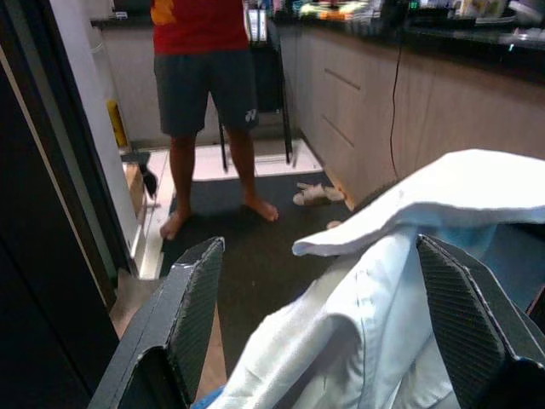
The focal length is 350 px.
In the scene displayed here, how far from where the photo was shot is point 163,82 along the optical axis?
1.220 meters

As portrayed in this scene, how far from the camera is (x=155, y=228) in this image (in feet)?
4.937

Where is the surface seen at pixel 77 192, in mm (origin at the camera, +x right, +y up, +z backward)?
(-526, 32, -917)

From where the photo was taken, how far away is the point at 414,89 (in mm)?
1036

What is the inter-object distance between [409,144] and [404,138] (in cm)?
3.9

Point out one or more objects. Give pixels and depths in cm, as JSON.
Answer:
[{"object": "cloth", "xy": [366, 307], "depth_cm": 13.9}]

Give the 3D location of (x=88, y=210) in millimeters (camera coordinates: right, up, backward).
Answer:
(-554, -20, -1028)

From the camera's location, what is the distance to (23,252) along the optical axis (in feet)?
0.845

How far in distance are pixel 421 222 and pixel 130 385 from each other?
12.2cm

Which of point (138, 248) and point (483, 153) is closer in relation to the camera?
point (483, 153)

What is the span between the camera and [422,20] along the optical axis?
1.082 metres

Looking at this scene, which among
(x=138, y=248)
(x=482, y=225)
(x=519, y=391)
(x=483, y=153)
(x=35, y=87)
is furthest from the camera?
(x=138, y=248)

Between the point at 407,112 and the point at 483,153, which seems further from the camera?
the point at 407,112

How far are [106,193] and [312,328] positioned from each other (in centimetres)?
107.1

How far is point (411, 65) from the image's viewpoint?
1.038m

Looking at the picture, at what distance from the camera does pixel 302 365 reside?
6.42 inches

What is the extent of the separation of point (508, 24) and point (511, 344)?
4.608 feet

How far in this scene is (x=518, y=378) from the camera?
66mm
